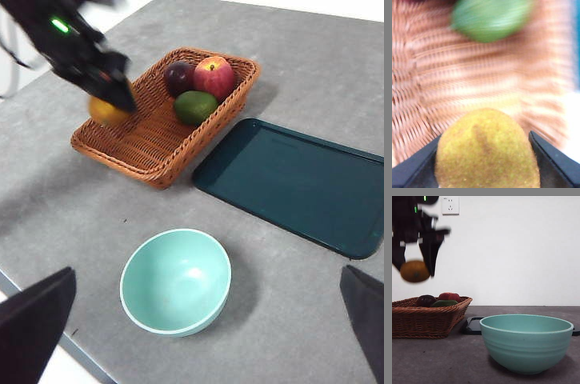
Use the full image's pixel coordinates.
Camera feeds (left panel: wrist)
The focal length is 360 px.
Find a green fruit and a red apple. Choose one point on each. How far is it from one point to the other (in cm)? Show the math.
Green fruit: at (194, 106), depth ≈ 55.9 cm
Red apple: at (215, 75), depth ≈ 57.3 cm
Offset in the image plane ≈ 6.1 cm
Depth offset = 57.3 - 55.9 = 1.4 cm
Straight-line distance = sqrt(offset in the image plane^2 + depth offset^2) = sqrt(6.1^2 + 1.4^2) = 6.3 cm
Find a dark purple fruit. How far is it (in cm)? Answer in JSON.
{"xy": [179, 77], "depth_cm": 60.6}
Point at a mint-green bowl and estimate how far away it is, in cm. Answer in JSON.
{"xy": [176, 281], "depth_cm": 43.5}
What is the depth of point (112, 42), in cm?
87.1
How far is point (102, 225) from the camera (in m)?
0.52
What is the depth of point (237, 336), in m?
0.39
